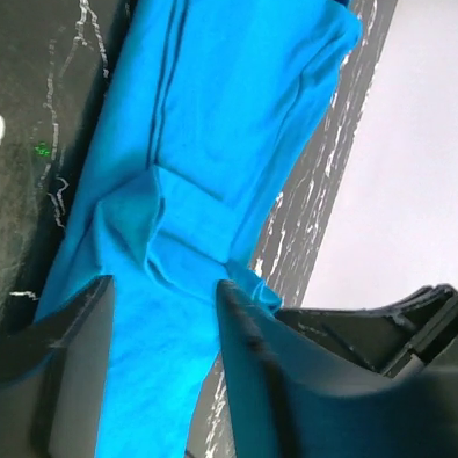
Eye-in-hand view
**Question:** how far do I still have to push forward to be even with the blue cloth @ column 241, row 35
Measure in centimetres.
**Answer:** 14.4 cm.

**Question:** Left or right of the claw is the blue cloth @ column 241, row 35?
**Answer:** Right.

